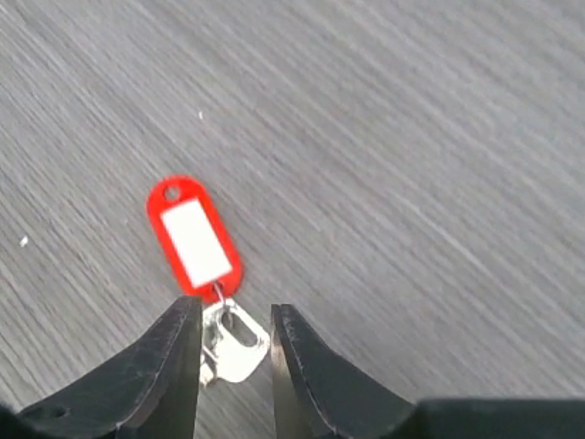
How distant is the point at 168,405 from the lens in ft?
0.287

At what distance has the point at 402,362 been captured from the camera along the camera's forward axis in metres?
0.178

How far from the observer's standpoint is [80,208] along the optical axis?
0.192 meters

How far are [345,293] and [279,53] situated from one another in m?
0.099

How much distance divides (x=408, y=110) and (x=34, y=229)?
14.3cm

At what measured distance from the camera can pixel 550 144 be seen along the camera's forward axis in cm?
21.2

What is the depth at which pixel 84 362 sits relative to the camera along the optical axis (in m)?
0.172

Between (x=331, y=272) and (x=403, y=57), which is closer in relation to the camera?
(x=331, y=272)

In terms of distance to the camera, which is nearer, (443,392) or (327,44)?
(443,392)

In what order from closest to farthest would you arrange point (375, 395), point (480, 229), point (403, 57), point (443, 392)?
point (375, 395)
point (443, 392)
point (480, 229)
point (403, 57)

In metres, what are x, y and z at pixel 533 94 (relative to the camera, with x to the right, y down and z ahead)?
(0.090, -0.047, 0.220)

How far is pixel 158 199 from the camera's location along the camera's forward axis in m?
0.194

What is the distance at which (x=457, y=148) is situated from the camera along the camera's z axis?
20.9cm

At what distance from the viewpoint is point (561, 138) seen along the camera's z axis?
0.698 feet

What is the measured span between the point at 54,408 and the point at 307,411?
0.036 m

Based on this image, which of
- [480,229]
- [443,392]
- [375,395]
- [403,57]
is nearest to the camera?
[375,395]

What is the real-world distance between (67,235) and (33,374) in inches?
1.91

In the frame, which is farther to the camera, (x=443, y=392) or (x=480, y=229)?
(x=480, y=229)

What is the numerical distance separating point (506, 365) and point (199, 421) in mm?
98

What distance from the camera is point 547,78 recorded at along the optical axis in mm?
223

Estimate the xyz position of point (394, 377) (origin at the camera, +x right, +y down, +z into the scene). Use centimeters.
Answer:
(3.2, 5.0, 17.6)

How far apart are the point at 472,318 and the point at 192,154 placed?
0.112 m

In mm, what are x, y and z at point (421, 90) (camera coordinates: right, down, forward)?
(48, -48, 218)
